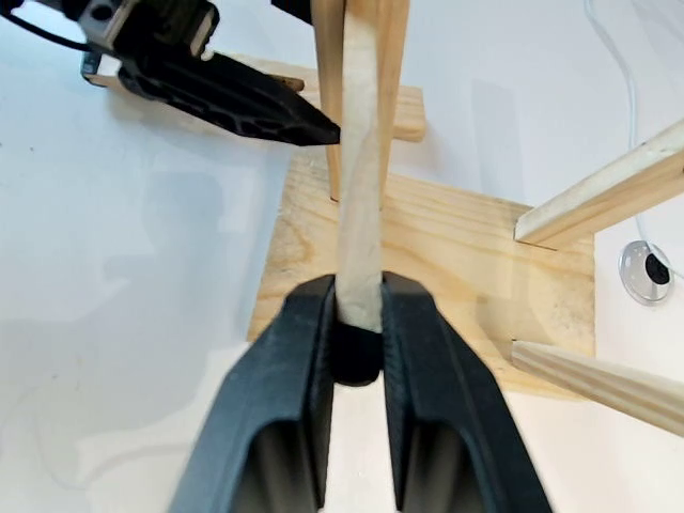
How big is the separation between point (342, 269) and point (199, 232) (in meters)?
0.18

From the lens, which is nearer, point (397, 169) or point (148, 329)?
point (148, 329)

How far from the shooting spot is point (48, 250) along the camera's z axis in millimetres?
202

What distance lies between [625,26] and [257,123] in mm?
455

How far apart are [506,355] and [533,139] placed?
198 millimetres

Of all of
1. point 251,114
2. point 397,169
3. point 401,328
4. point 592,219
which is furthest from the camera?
point 397,169

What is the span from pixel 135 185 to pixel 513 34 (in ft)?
1.18

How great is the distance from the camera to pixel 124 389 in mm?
195

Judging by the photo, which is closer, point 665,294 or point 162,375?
point 162,375

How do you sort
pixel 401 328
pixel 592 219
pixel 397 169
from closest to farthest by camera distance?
pixel 401 328 < pixel 592 219 < pixel 397 169

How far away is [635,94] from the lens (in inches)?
12.91

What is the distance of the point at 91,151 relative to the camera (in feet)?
0.71

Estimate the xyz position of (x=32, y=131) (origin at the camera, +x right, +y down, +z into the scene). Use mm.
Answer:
(-209, -93, 213)

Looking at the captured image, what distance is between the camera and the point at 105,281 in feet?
0.67

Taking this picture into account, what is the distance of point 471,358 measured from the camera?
65 millimetres

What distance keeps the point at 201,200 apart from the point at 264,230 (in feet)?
0.16

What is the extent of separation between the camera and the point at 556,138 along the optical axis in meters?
0.29

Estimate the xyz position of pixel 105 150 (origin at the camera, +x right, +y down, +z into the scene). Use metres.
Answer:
(-0.164, -0.083, 0.220)

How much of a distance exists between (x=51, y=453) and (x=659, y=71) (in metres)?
0.63

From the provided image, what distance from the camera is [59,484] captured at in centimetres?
17.9

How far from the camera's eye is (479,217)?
9.25 inches

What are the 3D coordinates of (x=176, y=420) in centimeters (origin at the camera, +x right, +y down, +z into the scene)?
(-10.3, 9.0, 19.7)

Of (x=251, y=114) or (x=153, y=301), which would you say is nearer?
(x=251, y=114)
